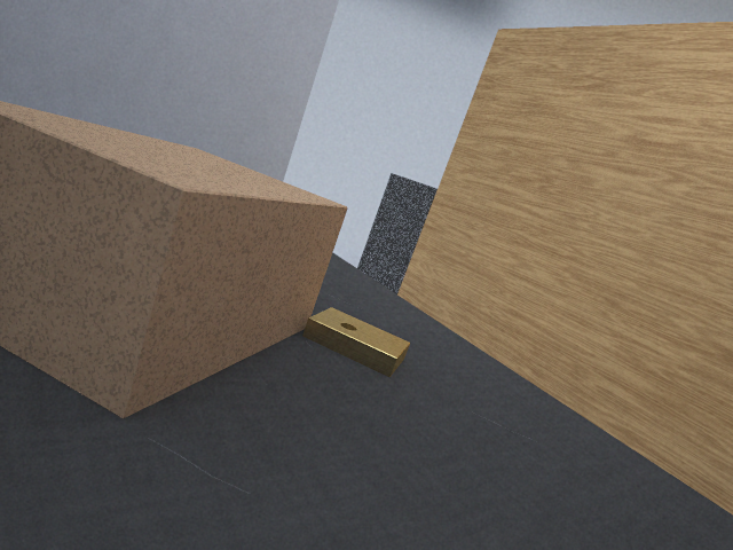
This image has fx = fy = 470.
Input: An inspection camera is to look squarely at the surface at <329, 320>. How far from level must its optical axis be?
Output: 89°
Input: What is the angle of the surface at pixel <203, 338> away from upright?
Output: 0°
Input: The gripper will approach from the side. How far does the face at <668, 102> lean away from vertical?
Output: 0°
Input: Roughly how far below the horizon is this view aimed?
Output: 12°
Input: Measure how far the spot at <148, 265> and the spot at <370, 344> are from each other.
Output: 17 cm
